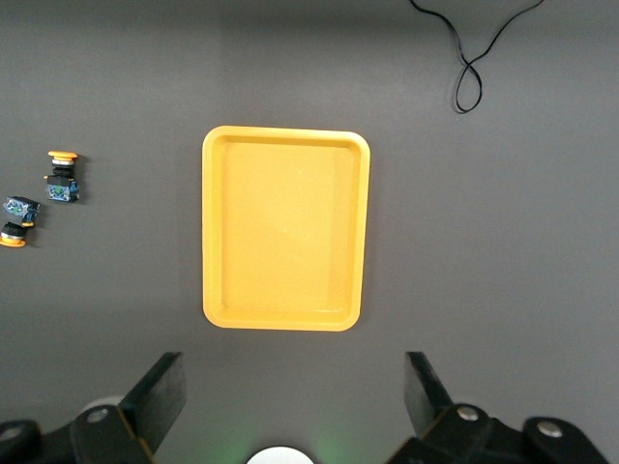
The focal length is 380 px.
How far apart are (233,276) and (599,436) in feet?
2.507

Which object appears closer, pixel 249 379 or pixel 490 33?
pixel 490 33

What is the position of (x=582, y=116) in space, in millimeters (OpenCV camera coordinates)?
(454, -196, 622)

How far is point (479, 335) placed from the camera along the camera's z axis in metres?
0.682

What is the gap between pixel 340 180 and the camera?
0.630 meters

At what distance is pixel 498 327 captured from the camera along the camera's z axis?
680mm

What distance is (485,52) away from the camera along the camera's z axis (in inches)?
23.70

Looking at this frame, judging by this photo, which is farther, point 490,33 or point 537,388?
point 537,388

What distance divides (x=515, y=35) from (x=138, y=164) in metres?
0.653

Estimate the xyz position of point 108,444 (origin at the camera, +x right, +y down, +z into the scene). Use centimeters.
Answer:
(-5.0, 5.2, 9.1)

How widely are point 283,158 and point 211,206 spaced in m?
0.143

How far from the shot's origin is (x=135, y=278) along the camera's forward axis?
65.3 cm

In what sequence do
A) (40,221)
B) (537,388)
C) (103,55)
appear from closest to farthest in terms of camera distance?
(103,55)
(40,221)
(537,388)

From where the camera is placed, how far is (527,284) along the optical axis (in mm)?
668

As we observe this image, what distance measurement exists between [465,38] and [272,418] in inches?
29.32

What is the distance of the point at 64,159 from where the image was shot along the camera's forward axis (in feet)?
1.955

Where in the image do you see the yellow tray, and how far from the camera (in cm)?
[285,243], 64.5 cm

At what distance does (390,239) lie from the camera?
0.650 m
